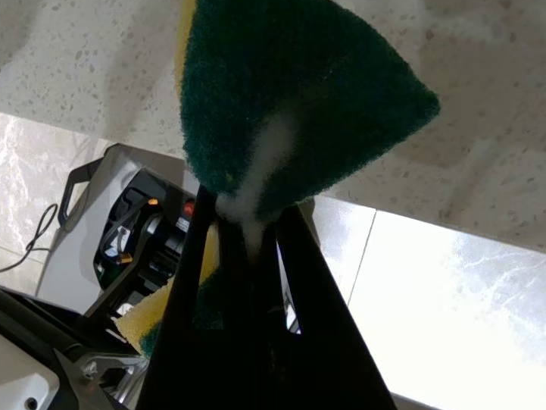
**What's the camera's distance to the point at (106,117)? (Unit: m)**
0.262 m

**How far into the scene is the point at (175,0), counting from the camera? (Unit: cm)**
23.6 cm

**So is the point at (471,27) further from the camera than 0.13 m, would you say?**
yes

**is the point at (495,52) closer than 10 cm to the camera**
no

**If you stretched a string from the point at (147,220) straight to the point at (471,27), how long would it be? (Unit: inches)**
35.2 in

